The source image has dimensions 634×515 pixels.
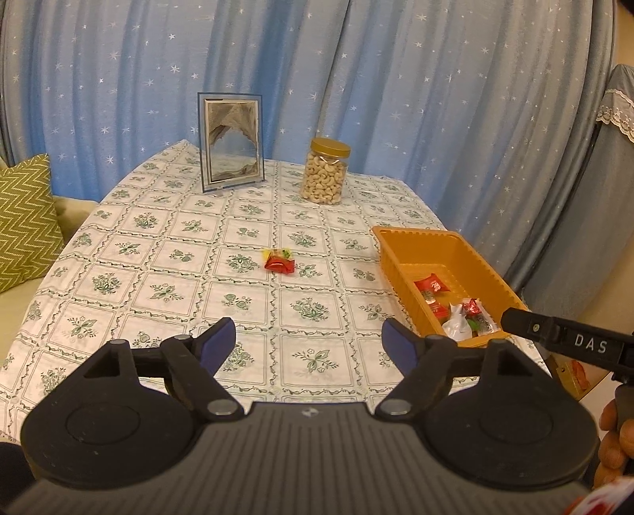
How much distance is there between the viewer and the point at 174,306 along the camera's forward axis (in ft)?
1.17

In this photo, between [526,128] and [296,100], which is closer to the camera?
[296,100]

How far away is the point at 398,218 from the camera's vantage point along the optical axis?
0.70 metres

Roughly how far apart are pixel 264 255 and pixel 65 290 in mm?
327

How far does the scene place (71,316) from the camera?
11.46 inches

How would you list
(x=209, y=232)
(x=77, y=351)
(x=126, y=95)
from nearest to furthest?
(x=77, y=351), (x=209, y=232), (x=126, y=95)

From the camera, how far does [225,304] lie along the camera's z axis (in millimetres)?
383

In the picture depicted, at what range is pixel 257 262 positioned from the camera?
0.47 meters

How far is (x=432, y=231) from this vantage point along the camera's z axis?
0.54 metres

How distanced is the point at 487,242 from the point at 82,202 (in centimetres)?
176.7

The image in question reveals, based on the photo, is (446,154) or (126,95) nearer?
(126,95)

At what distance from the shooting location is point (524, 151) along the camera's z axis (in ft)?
3.35

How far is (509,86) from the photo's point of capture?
2.539 feet

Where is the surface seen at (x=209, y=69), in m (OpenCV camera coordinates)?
(-0.306, -0.555, 0.750)

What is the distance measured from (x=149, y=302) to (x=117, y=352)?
0.32 meters

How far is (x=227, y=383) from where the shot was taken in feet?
0.94

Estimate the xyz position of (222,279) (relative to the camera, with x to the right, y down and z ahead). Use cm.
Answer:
(-12.7, 4.2, 42.1)

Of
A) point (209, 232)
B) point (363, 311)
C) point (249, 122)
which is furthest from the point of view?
point (249, 122)

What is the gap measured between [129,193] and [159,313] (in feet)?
1.20

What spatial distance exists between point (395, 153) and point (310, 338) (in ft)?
2.57

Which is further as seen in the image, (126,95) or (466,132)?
(466,132)

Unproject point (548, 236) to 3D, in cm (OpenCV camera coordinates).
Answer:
(116.2, -6.9, 109.7)

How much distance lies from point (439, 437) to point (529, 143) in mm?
1455
